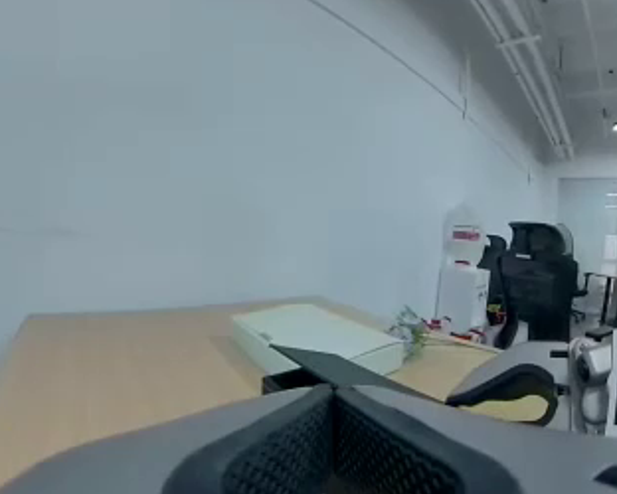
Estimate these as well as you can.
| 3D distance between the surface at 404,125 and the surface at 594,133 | 4.3 m. |
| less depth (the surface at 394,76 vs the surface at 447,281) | The surface at 394,76. |
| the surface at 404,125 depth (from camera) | 1.7 m. |
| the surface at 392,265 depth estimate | 1.7 m. |
